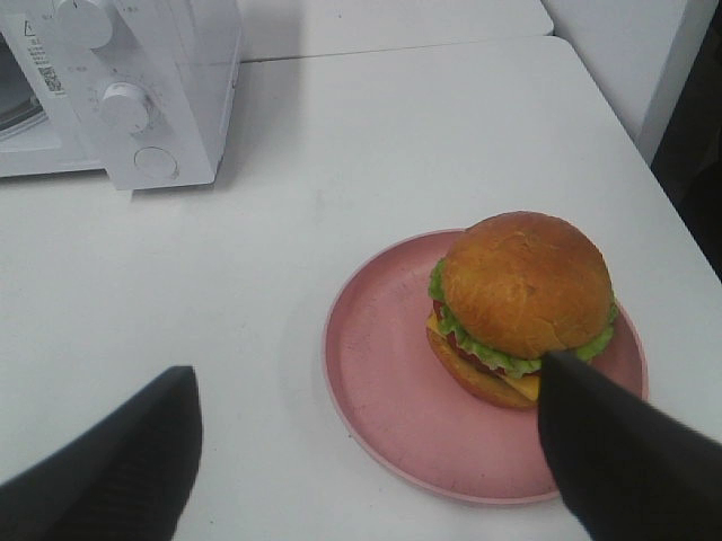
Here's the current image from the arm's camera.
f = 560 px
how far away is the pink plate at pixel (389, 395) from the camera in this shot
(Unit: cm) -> roughly 38.1 centimetres
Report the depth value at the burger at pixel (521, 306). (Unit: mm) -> roughly 320 millimetres
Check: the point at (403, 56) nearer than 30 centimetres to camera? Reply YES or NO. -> NO
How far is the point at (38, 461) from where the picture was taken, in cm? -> roughly 37.5 centimetres
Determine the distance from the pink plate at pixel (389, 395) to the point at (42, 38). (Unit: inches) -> roughly 14.1 inches
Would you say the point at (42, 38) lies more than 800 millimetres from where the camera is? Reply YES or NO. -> NO
